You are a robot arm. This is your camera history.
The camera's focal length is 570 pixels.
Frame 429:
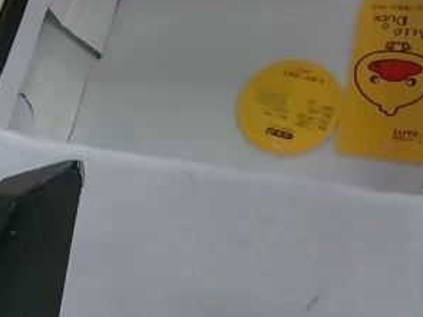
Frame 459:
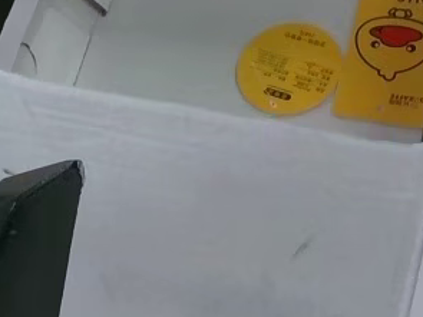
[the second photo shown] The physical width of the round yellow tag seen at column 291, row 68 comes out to 4.5 cm.
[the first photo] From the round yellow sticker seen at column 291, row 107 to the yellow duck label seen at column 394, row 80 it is 4.3 cm.
